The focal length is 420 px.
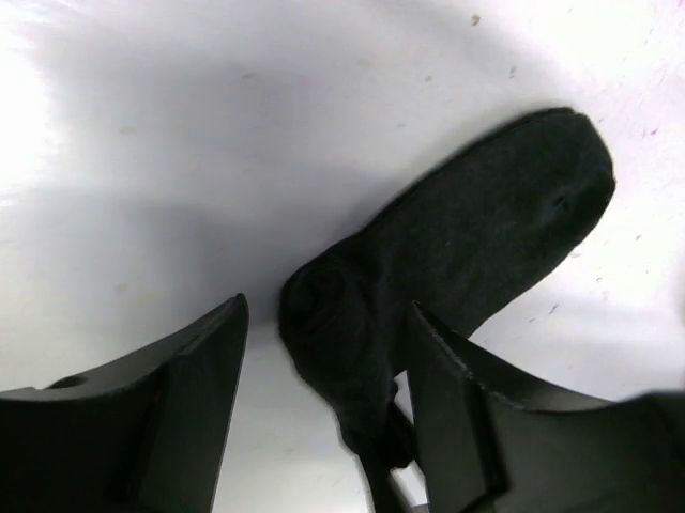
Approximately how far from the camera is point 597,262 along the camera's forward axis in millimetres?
234

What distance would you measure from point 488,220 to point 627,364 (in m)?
0.244

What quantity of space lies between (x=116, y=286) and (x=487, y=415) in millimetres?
119

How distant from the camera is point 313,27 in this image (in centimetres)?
11.7

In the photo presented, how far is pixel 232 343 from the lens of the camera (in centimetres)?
12.7

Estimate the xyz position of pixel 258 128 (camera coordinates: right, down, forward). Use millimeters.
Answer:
(-25, -39, 126)

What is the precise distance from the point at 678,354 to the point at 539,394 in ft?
1.275

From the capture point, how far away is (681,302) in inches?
12.00

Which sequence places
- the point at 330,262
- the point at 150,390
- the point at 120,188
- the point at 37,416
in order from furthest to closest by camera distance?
the point at 330,262
the point at 120,188
the point at 150,390
the point at 37,416

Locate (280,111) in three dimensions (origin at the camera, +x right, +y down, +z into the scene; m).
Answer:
(-0.018, -0.044, 0.125)

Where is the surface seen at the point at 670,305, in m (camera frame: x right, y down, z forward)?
(0.239, 0.033, 0.300)

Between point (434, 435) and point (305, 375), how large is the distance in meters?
0.081

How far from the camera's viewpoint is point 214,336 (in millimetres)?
110

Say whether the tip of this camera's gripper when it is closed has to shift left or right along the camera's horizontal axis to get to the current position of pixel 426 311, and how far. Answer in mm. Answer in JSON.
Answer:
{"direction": "right", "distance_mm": 32}

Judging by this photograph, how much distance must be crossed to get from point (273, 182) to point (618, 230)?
195mm

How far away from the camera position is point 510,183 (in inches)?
6.65

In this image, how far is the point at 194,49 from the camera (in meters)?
0.109

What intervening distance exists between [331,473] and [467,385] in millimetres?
195

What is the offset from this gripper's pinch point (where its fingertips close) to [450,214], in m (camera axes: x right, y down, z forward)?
(0.049, -0.035, 0.016)

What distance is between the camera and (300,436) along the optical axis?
210 millimetres

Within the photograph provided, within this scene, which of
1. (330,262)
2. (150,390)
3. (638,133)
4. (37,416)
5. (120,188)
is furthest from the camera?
(638,133)

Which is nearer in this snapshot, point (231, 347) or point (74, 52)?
point (74, 52)

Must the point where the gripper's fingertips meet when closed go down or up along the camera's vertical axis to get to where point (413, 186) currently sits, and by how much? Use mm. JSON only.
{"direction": "up", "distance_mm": 45}

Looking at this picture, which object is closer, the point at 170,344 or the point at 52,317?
the point at 170,344

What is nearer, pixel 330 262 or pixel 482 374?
pixel 482 374

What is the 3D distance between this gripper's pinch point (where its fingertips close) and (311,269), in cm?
1.6

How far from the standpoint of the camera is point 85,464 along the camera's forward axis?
5.9cm
